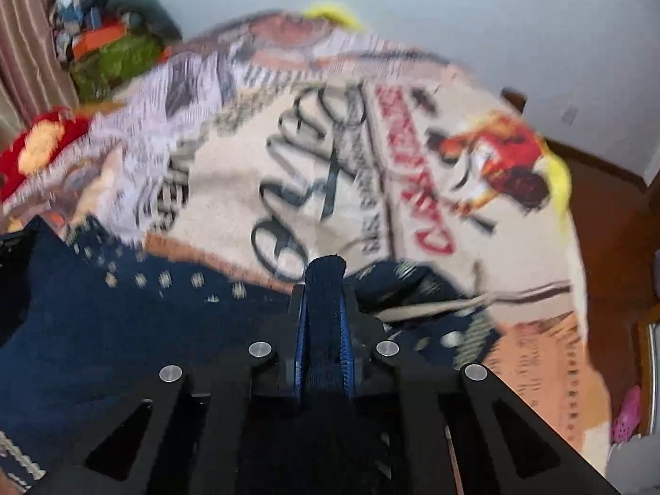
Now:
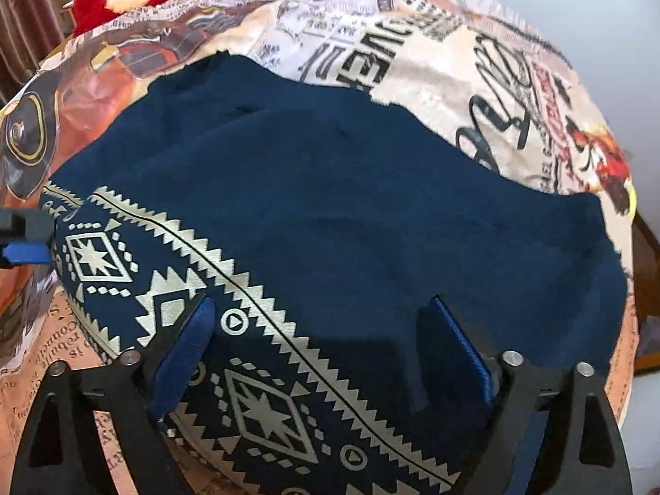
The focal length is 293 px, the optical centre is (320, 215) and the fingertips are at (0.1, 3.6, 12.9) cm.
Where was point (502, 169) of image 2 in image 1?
[311, 251]
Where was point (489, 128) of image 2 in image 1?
[285, 212]
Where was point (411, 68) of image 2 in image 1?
[203, 179]
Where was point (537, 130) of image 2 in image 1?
[352, 182]
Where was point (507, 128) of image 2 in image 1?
[306, 200]
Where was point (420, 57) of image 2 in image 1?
[208, 164]
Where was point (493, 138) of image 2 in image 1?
[294, 219]
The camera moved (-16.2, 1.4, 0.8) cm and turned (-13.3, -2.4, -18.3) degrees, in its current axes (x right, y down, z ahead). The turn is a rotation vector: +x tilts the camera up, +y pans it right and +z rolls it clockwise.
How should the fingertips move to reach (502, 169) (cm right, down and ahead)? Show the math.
Match in image 1: (311, 251)
Lens distortion: too large to triangulate
Depth ≈ 22.3 cm
Right of the camera ≈ 16.2 cm
Down from the camera ≈ -4.1 cm
Offset = (right, down, depth) − fingertips = (16.2, -4.1, 22.3) − (0.1, 3.6, 12.9) = (16.1, -7.7, 9.4) cm
Between the fingers? no
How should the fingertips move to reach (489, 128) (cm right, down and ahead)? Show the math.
Match in image 1: (285, 212)
Lens distortion: too large to triangulate
Depth ≈ 22.6 cm
Right of the camera ≈ 15.4 cm
Down from the camera ≈ -7.9 cm
Offset = (right, down, depth) − fingertips = (15.4, -7.9, 22.6) − (0.1, 3.6, 12.9) = (15.3, -11.5, 9.7) cm
Between the fingers? no
